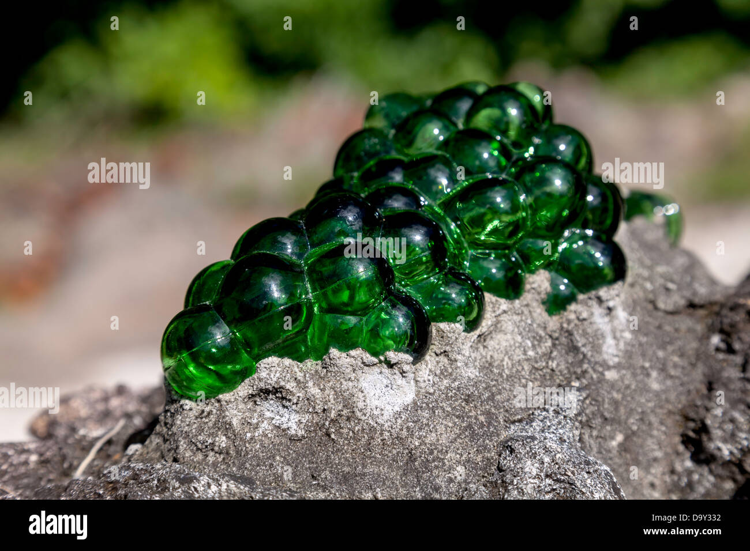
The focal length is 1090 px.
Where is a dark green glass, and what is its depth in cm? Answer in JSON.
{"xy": [412, 239], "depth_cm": 31.6}
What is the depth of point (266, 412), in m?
0.310
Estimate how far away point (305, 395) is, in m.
0.311
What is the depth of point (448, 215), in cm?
33.2
